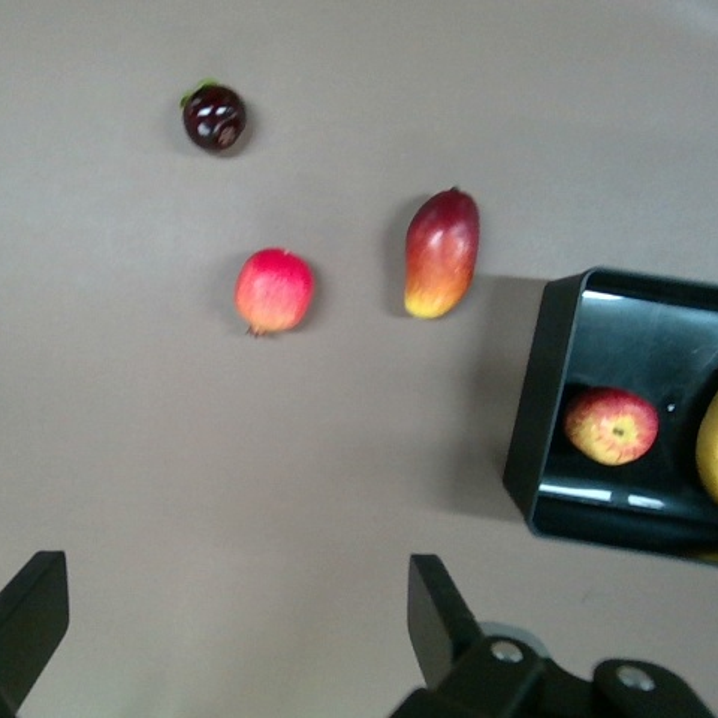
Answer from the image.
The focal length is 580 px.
If the apple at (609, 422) slid steadily leftward across the picture while the pink-red round fruit at (274, 284) stayed put, would their side-to-side gap shrink at first?

Yes

Does dragging the box at (660, 337) rightward take it away from the middle of the image?

Yes

Suppose the picture is reflected across a vertical line. Would the pink-red round fruit at (274, 284) then sit to the right or left of the apple?

Right

